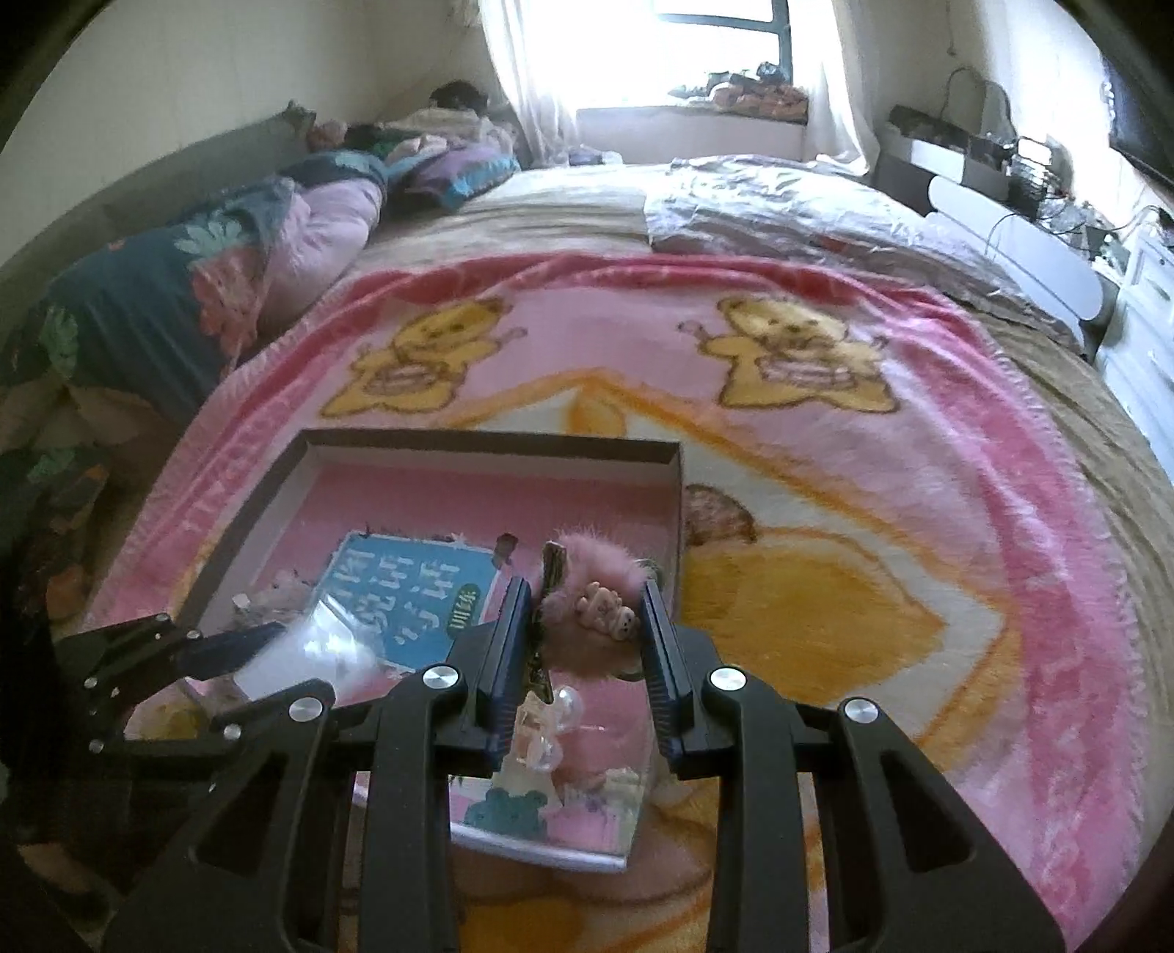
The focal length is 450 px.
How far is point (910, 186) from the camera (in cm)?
141.7
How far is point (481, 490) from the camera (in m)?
0.299
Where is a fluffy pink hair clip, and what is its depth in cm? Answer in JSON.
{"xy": [588, 603], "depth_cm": 11.0}
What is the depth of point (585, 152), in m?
1.897
